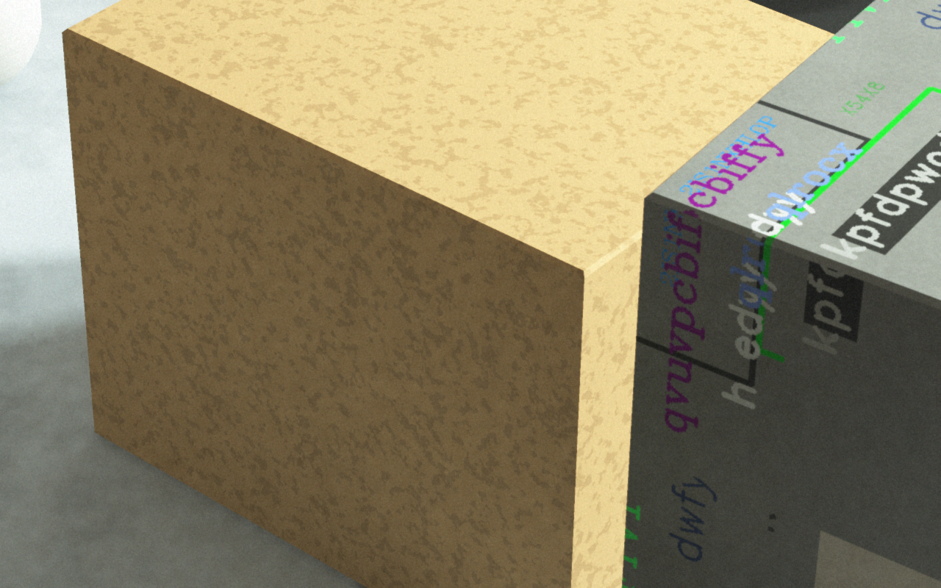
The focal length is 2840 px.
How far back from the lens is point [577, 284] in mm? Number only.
478

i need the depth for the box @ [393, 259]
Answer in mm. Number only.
507

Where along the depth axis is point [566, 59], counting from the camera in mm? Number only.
533

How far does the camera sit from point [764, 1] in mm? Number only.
756

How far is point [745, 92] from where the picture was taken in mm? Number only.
524

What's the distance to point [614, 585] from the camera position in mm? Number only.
530

